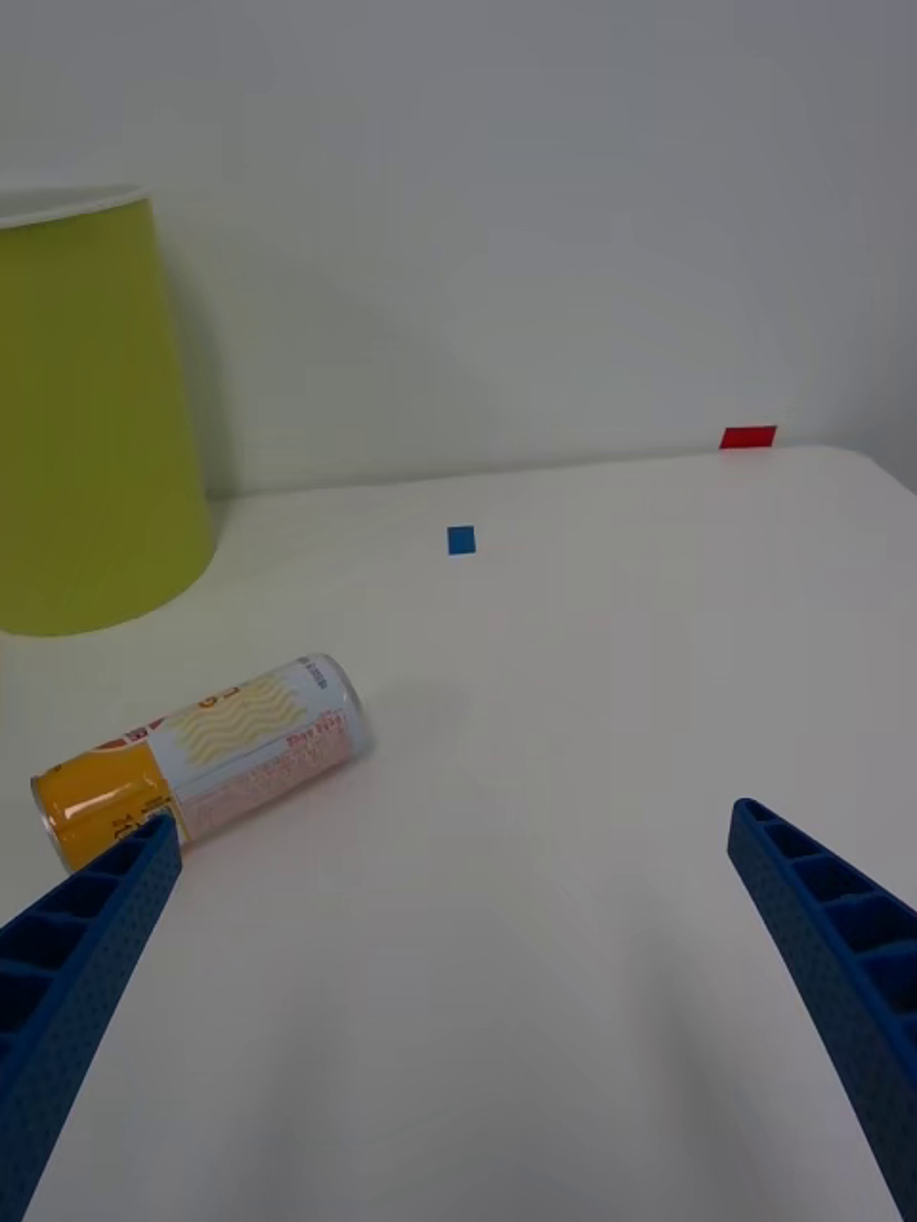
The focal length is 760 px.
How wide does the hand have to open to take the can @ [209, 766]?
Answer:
5.1 cm
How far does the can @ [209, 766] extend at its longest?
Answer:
13.2 cm
